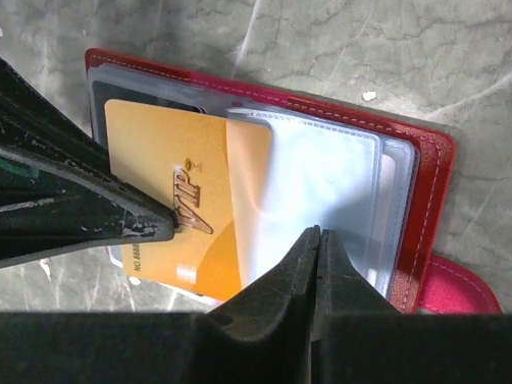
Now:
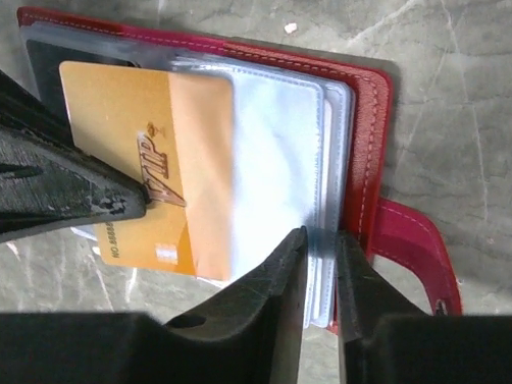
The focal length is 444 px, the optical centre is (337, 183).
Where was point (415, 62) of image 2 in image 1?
[493, 142]
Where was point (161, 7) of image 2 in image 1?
[239, 62]
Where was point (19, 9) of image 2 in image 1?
[89, 50]
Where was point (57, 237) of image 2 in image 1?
[94, 263]
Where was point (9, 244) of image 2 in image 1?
[42, 263]
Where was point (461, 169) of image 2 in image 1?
out of view
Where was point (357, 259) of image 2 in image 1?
on the gripper
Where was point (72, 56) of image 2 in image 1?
[145, 99]
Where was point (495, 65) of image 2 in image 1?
out of view
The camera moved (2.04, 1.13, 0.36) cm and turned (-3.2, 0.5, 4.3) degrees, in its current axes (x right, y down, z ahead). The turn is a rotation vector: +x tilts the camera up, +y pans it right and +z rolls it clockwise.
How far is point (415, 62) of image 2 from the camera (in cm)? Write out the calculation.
Same point in image 1: (493, 142)
Lens distortion: small
Corrected for the turn = (493, 142) rotated by (3.2, -0.5, -4.3) degrees = (485, 105)
Parallax in x = 485 - 415 = 70 px
Pixels from centre = 485 - 337 = 148 px
Depth = (focal length * move right - pixels from centre * move ahead) / parallax = (444 * 2.04 - 148 * 0.36) / 70 = (905.76 - 53.28) / 70 = 852.48 / 70 = 12.2 cm
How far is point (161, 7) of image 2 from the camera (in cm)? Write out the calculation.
Same point in image 1: (239, 62)
Lens distortion: small
Corrected for the turn = (239, 62) rotated by (3.2, -0.5, -4.3) degrees = (223, 43)
Parallax in x = 223 - 161 = 62 px
Pixels from centre = 223 - 337 = -114 px
Depth = (focal length * move right - pixels from centre * move ahead) / parallax = (444 * 2.04 - (-114) * 0.36) / 62 = (905.76 - (-41.04)) / 62 = 946.8 / 62 = 15.3 cm
